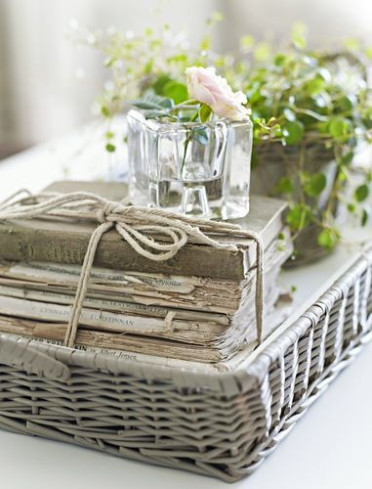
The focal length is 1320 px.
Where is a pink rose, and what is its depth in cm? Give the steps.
Pixel: (216, 93)
Opposite edges: (186, 70), (247, 116)
Size in pixels = sqrt((247 - 186)^2 + (116 - 70)^2) = 76 px
Actual size: about 5.4 cm
Distance from the camera = focal length * actual size / size in pixels = 1320 * 5.4 / 76 = 93.8 cm
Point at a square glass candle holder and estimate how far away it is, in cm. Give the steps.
Pixel: (190, 165)
Opposite edges: (128, 152), (249, 179)
Size in pixels = sqrt((249 - 128)^2 + (179 - 152)^2) = 124 px
Actual size: about 9.1 cm
Distance from the camera = focal length * actual size / size in pixels = 1320 * 9.1 / 124 = 96.9 cm
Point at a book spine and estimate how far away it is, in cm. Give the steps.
Pixel: (130, 355)
Opposite edges: (7, 333), (227, 371)
Size in pixels = sqrt((227 - 7)^2 + (371 - 333)^2) = 223 px
Actual size: about 15.6 cm
Distance from the camera = focal length * actual size / size in pixels = 1320 * 15.6 / 223 = 92.3 cm
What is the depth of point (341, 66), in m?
1.263
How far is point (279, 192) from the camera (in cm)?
113.1
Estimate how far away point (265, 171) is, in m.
1.134
